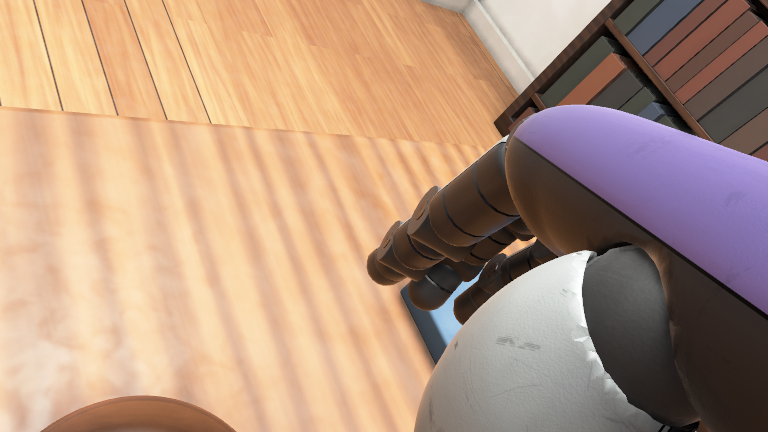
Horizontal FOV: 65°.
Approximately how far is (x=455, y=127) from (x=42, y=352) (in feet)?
7.394

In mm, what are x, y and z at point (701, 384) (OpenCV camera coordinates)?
(54, 29, 102)

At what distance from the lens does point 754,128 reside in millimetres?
2006

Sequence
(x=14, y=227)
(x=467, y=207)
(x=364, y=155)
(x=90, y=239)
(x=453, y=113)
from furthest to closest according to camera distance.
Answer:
(x=453, y=113) > (x=364, y=155) > (x=90, y=239) > (x=14, y=227) > (x=467, y=207)

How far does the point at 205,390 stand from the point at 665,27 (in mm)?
2258

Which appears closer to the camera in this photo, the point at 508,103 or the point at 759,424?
the point at 759,424

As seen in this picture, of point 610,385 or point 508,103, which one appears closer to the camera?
point 610,385

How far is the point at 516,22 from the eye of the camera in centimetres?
326.0

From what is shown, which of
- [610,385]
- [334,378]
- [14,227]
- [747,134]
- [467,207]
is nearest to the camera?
[610,385]

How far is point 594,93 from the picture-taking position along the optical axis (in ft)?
7.909

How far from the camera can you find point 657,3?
2221mm

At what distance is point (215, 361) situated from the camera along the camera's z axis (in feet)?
1.598

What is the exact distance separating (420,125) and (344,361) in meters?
1.911

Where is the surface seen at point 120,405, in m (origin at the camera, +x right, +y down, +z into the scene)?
(-0.173, 0.125, 0.394)

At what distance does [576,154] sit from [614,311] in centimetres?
5.6

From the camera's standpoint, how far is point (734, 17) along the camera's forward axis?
80.55 inches

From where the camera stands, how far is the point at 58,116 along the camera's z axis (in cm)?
54.5

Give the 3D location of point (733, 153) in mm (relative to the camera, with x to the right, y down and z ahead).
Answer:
(75, -13, 129)

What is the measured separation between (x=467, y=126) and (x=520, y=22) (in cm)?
97.6

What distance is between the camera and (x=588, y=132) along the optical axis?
0.166 m

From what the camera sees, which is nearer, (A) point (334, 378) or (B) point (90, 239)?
(B) point (90, 239)

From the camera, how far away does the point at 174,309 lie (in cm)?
49.4

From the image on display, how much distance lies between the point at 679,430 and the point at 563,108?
10.8 cm
